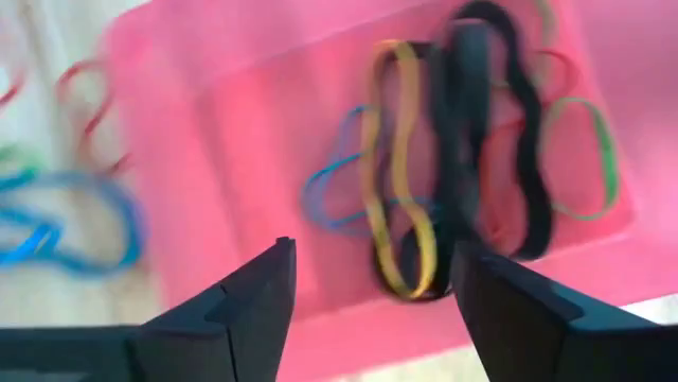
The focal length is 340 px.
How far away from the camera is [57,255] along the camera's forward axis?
0.761ft

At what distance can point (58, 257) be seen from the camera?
23.2 centimetres

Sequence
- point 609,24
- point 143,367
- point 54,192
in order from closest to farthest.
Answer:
1. point 143,367
2. point 609,24
3. point 54,192

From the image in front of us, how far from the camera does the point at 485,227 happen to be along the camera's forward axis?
0.194 metres

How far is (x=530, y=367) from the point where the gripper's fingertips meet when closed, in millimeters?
52

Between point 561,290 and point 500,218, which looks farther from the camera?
point 500,218

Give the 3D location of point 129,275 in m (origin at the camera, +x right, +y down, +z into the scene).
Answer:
(-0.142, 0.055, 0.225)

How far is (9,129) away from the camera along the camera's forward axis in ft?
0.793

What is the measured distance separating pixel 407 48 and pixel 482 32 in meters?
0.042

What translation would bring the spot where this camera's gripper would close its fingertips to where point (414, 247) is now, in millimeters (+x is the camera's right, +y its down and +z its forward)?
(28, 12, 81)

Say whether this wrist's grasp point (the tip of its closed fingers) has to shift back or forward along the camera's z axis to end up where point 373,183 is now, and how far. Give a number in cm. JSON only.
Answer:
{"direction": "forward", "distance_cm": 9.1}

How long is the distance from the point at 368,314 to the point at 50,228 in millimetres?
223

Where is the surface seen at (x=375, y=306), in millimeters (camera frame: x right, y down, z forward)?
(18, 67, 202)

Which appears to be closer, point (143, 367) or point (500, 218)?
point (143, 367)

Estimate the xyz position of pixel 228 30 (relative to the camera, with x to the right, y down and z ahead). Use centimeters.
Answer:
(-7.2, -10.0, 21.2)

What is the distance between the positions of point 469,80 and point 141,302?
0.244m

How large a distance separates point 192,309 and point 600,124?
22.4 cm

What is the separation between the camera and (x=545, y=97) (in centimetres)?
19.7

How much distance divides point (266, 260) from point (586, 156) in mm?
191

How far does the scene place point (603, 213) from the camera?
0.189 m

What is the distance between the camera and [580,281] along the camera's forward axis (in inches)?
7.46

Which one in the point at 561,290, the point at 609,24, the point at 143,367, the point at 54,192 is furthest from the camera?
the point at 54,192

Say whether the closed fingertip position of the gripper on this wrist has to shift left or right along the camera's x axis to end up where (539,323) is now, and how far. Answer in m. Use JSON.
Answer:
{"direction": "right", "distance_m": 0.026}

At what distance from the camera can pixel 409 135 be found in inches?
7.76

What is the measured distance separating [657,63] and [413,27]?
0.445ft

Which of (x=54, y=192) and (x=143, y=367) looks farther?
(x=54, y=192)

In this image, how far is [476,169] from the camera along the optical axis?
0.190 m
